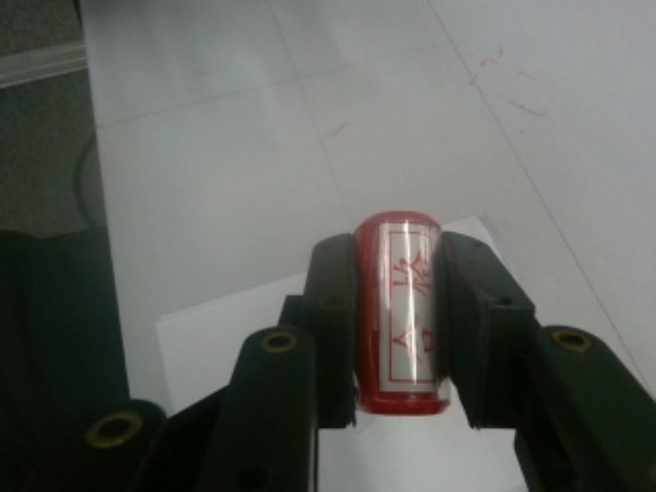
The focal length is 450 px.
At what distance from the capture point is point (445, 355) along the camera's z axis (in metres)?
0.091

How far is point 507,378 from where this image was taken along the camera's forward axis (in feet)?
0.245

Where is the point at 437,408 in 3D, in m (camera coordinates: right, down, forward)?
(0.022, 0.033, 0.089)

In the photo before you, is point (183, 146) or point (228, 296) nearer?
point (228, 296)

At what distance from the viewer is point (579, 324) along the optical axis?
18.2cm

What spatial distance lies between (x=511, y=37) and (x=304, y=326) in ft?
0.801

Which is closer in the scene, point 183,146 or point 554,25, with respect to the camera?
point 183,146

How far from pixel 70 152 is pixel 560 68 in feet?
3.546

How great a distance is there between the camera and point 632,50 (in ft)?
0.797

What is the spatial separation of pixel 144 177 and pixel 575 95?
227mm

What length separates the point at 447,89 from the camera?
0.775ft

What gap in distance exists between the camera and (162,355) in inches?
7.23

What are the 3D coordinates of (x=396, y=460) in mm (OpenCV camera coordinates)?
(26, 80, 164)

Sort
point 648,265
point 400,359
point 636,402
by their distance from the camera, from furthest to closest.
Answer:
point 648,265 → point 400,359 → point 636,402

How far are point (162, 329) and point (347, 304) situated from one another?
0.435 ft

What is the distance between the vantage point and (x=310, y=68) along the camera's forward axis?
0.245m

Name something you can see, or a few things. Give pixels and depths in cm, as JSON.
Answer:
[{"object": "small red stamp", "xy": [400, 308], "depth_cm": 9.2}]

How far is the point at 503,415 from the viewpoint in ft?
0.249
